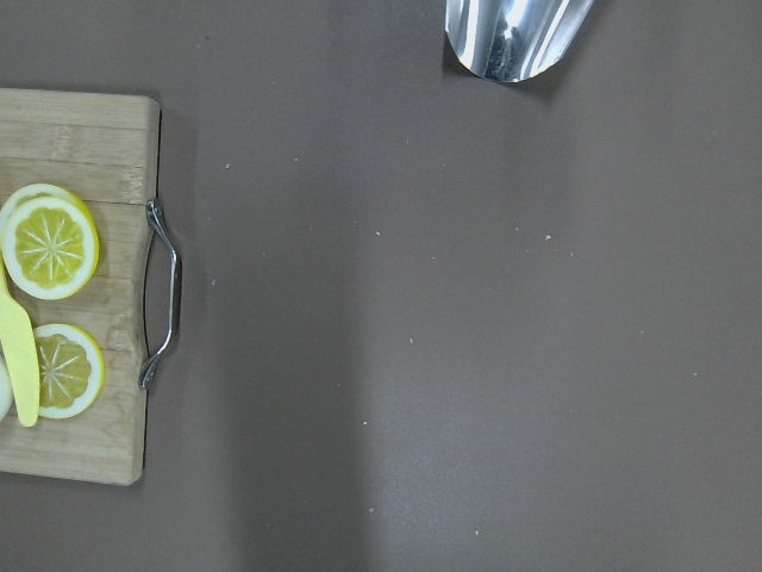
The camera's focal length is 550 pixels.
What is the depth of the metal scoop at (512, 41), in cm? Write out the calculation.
Actual size ≈ 6.8 cm
Opposite edges: (450, 41), (570, 41)
Size in the image = 570 − 450 = 120 px
Distance = focal length × actual size / size in the image = 550 × 6.8 / 120 = 31.2 cm
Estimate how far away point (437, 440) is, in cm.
34.8
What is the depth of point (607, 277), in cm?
33.5
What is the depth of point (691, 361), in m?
0.335
